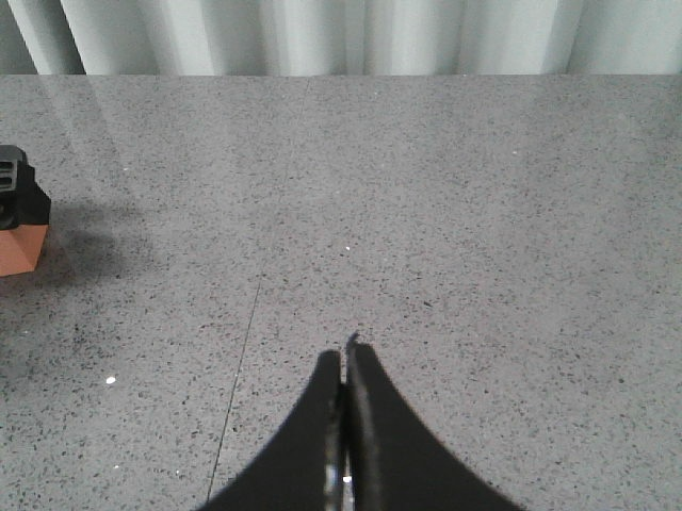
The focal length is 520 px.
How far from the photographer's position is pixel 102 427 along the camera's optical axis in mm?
309

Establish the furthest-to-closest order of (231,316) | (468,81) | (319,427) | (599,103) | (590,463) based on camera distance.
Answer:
(468,81) → (599,103) → (231,316) → (590,463) → (319,427)

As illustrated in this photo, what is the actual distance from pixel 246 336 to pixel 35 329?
0.147 metres

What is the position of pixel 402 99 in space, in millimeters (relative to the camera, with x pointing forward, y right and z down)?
(590, 73, -161)

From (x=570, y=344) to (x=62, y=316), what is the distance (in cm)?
34.6

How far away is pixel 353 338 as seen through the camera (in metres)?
0.349

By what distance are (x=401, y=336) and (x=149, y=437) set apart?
16.5 cm

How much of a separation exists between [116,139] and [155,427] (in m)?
0.340

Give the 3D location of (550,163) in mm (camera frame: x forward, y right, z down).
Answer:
(493, 199, -75)

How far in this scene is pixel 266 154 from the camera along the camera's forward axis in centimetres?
51.6

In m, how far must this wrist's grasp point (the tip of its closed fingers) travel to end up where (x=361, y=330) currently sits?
0.241

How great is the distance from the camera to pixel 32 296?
0.387m

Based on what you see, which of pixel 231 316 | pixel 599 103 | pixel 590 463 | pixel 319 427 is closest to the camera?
pixel 319 427

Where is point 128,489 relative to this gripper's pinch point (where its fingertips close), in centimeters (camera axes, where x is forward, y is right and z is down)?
(16.6, -11.5, 10.0)

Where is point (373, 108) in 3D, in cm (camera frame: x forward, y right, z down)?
(57.8, 4.0, -14.9)

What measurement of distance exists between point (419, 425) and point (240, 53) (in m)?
0.640

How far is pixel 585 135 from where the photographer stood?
0.525 metres

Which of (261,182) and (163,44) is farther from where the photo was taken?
(163,44)

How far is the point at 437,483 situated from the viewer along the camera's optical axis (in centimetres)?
6.6

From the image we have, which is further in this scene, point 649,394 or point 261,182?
point 261,182

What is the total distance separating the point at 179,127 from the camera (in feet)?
1.832

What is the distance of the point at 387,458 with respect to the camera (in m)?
0.072

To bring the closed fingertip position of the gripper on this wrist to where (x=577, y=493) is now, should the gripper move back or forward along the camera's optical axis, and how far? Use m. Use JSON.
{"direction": "forward", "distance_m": 0.159}

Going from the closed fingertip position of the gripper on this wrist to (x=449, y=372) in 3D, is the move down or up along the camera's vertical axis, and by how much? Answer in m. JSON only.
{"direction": "down", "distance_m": 0.049}

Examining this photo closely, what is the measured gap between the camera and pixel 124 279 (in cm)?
39.7

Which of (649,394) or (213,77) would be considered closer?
(649,394)

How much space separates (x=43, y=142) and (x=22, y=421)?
0.332 m
